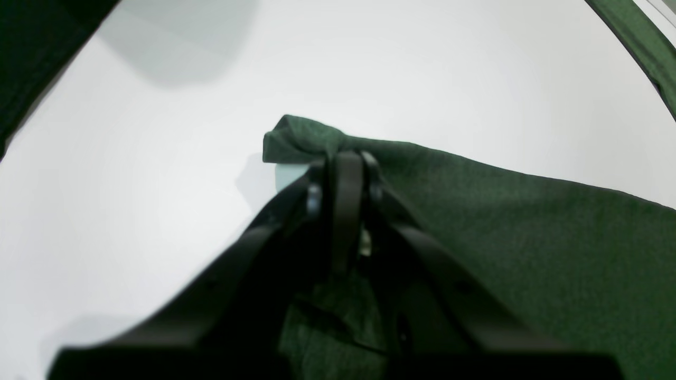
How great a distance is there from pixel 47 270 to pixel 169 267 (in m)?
0.053

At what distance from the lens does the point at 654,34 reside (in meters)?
0.297

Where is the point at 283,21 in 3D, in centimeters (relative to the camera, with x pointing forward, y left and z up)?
(21.0, 4.4, 12.6)

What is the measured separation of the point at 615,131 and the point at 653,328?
153mm

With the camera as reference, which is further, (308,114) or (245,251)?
(308,114)

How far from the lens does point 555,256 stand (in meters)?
0.170

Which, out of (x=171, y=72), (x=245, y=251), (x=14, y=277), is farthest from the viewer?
(x=171, y=72)

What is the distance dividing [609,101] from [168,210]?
1.145 feet

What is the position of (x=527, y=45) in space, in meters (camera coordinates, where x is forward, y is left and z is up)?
(0.251, -0.163, 0.130)

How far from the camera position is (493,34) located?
0.249m

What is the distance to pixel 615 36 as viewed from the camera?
0.283 meters

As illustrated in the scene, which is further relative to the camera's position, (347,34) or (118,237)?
(347,34)

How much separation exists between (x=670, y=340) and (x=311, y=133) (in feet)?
0.806

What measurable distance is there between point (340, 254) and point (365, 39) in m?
0.182

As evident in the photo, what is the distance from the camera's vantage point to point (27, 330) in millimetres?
122

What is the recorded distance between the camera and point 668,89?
26.8 cm

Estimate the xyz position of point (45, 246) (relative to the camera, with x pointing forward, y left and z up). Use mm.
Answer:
(134, 142, -26)

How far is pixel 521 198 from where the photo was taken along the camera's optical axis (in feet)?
0.581

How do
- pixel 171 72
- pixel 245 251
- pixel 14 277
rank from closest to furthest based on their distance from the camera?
pixel 245 251, pixel 14 277, pixel 171 72

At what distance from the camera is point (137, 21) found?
0.186 metres

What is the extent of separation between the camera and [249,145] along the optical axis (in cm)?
17.1

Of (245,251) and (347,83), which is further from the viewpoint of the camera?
(347,83)

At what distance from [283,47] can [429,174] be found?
0.440 ft
